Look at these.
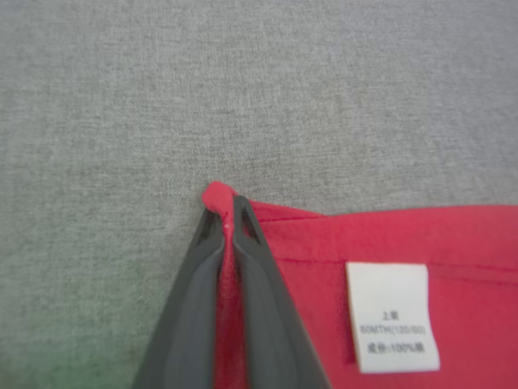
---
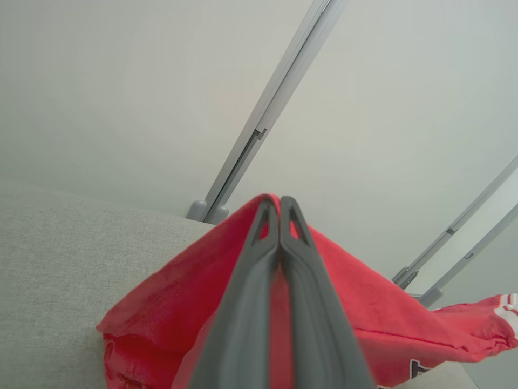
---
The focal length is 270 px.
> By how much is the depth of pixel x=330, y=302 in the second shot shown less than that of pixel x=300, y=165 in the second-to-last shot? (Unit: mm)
39 millimetres
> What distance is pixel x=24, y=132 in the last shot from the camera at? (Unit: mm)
554 millimetres
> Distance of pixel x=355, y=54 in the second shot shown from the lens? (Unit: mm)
620 millimetres
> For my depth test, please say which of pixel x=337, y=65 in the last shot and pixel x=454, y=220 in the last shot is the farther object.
pixel x=454, y=220 in the last shot
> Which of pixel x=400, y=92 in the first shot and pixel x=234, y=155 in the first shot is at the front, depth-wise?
pixel x=234, y=155 in the first shot
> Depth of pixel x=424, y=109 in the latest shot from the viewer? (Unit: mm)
758 millimetres
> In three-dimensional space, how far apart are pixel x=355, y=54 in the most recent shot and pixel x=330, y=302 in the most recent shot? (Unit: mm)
706 millimetres
